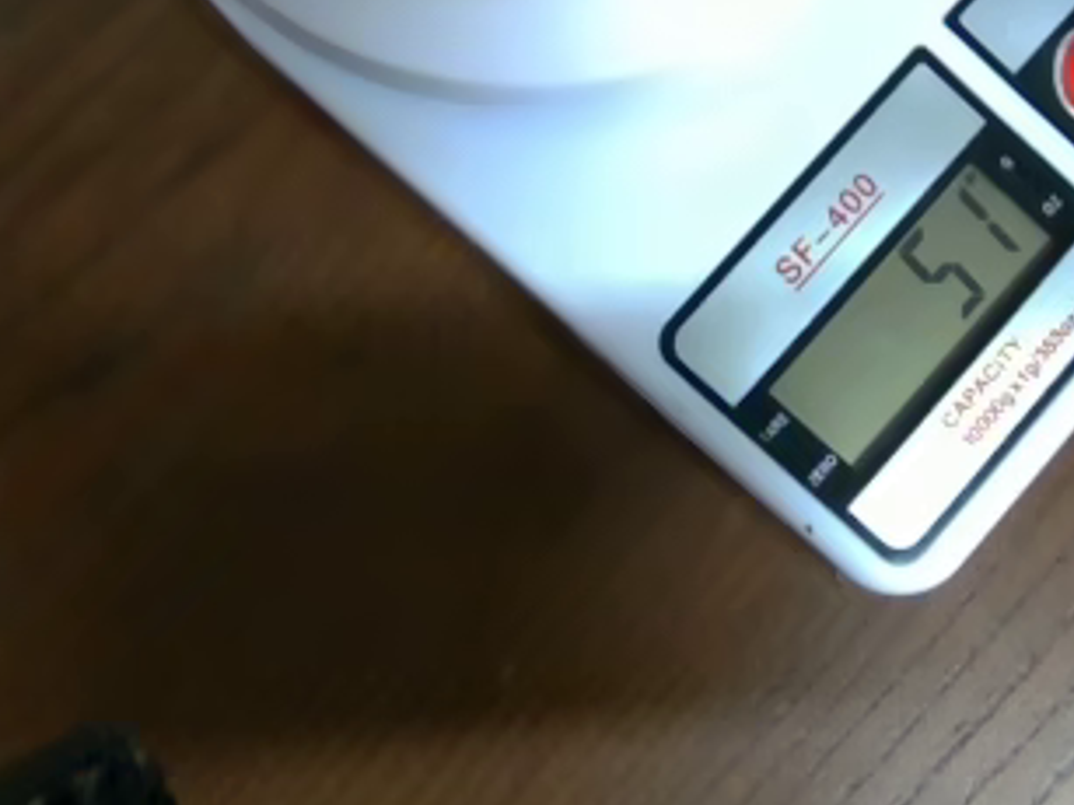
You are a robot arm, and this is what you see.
**Question:** From this photo, how wide is the display? Report lengths in cm. Round it.
**Answer:** 2 cm

**Question:** If I'm looking through this camera, how far away is the white digital scale?
A) 27 cm
B) 12 cm
C) 18 cm
**Answer:** C)

**Question:** Determine the length of the display.
A) 11 cm
B) 2 cm
C) 5 cm
**Answer:** C)

**Question:** From where this photo was taken, how far away is the display?
A) 31 cm
B) 10 cm
C) 18 cm
**Answer:** C)

